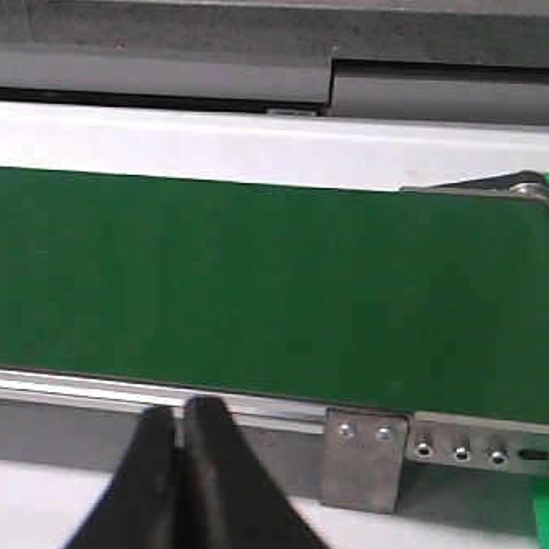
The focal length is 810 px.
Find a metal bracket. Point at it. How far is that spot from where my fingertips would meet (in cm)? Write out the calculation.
Where the fingertips would meet: at (195, 465), depth ≈ 11.7 cm
Metal bracket: at (365, 442), depth ≈ 34.6 cm
Forward = object depth - fingertip depth = 34.6 - 11.7 = 22.9 cm
Right of the fingertips ≈ 7.8 cm
Down from the fingertips ≈ 5.3 cm
Total distance = √(forward² + right² + down²) = √(22.9² + 7.8² + 5.3²) = 24.8 cm
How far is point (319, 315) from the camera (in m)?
0.38
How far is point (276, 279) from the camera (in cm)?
39.7
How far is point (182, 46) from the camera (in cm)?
60.5
